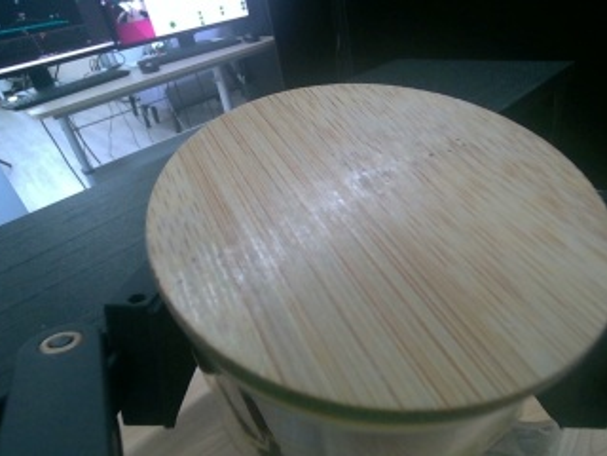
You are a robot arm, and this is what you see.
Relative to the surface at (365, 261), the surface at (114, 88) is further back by 137.3 cm.
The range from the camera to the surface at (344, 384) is 5.6 cm.
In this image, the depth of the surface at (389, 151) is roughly 9.3 cm.
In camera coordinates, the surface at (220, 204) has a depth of 8.2 cm.
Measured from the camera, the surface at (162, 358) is 8.2 cm away.
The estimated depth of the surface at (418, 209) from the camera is 7.9 cm.
